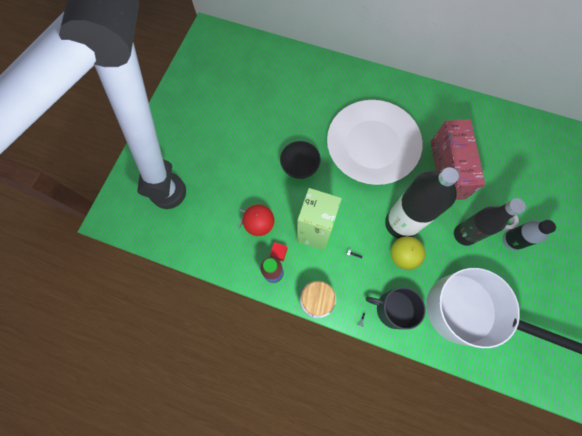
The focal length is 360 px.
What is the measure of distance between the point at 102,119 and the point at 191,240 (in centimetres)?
147.9

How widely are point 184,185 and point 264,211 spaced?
9.60 inches

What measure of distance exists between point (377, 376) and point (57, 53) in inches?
64.46

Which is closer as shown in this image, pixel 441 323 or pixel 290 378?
pixel 441 323

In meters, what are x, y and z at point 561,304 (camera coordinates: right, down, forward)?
(0.657, 0.211, 0.872)

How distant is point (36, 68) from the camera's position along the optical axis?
409 millimetres

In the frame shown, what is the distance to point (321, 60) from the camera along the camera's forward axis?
1.090 m

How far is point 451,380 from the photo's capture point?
1602mm

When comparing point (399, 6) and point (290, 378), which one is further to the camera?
point (290, 378)

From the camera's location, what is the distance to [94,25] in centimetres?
38.3

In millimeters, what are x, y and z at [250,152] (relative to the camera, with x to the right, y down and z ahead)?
(-113, -182, 1005)

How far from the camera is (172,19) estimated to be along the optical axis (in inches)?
87.20

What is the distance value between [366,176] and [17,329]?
1784 millimetres

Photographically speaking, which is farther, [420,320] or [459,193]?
[459,193]

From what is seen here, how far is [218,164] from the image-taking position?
0.997 m

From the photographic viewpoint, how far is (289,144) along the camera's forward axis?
967 mm

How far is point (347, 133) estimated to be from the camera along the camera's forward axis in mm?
1012

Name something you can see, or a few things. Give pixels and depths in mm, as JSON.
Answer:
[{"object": "bottle", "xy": [487, 222], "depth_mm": 778}, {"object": "mug", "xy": [400, 308], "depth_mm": 873}, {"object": "bowl", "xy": [300, 159], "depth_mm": 992}]
